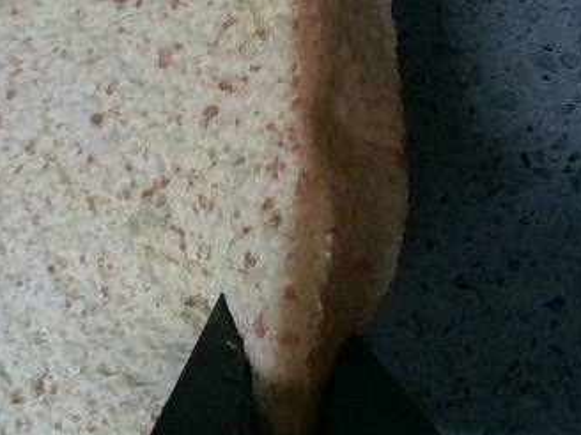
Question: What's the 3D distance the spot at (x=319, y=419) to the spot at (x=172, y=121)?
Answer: 0.046 m

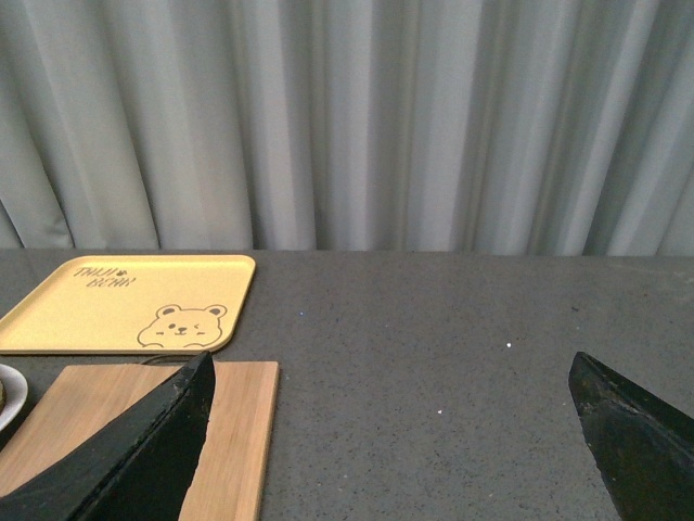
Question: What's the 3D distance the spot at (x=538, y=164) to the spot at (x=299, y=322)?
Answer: 0.446 m

